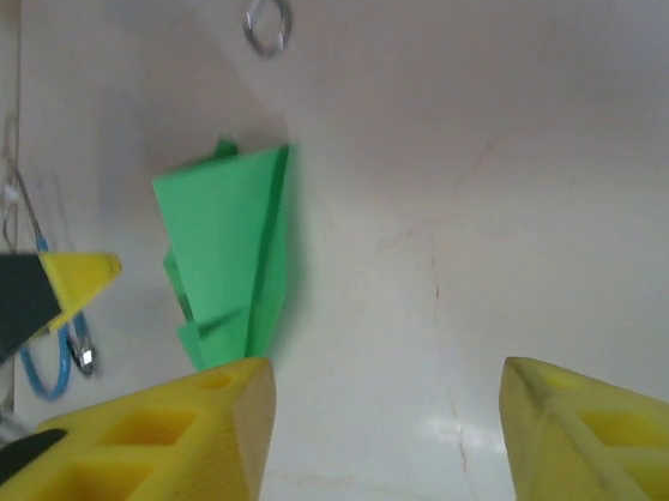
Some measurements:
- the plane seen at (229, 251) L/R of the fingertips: Left.
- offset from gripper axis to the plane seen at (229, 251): 10 centimetres to the left and 8 centimetres down.
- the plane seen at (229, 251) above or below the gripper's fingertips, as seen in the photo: Above.
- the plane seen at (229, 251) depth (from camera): 30 centimetres.
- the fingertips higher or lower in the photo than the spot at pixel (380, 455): Higher.
